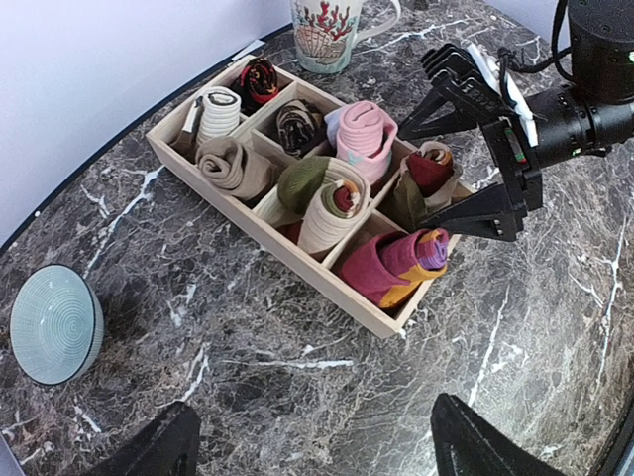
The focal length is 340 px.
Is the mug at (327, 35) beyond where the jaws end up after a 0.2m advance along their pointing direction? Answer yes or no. Yes
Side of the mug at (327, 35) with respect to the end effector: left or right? right
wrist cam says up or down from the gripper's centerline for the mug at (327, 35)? up
